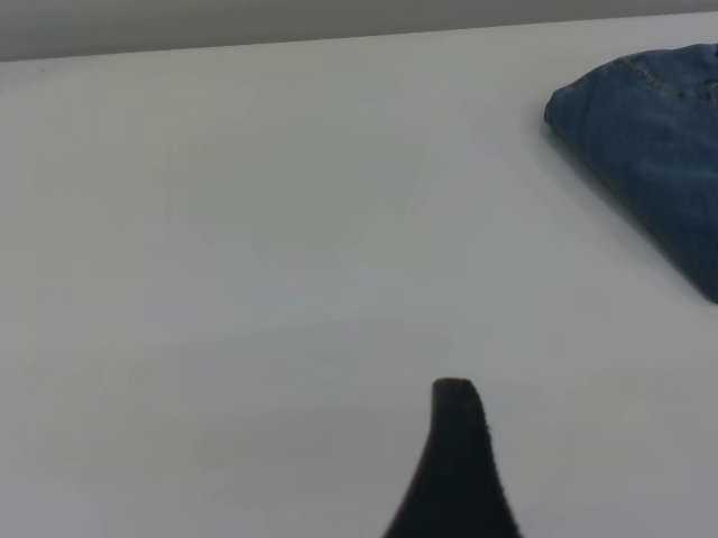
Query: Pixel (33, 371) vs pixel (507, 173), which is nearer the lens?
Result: pixel (33, 371)
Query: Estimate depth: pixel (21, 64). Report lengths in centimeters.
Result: ~70.1 centimetres
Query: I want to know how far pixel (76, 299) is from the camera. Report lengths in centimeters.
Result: ~52.4 centimetres
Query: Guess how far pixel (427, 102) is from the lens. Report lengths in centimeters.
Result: ~66.8 centimetres
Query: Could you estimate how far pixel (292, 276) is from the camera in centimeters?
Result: ~53.9 centimetres
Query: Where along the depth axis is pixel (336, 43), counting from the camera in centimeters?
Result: ~73.1 centimetres
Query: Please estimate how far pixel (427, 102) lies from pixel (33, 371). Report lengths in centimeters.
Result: ~41.8 centimetres
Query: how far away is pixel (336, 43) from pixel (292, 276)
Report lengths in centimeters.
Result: ~31.5 centimetres
